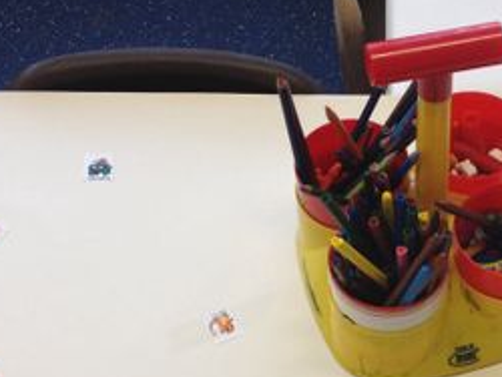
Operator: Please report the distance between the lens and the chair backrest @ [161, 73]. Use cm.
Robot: Roughly 157.1 cm.
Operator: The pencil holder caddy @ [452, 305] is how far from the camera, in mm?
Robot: 1337 mm, roughly.
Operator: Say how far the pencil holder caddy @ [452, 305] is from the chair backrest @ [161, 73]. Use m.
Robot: I get 0.406 m.
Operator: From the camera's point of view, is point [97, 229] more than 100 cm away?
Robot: Yes
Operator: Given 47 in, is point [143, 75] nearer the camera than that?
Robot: No
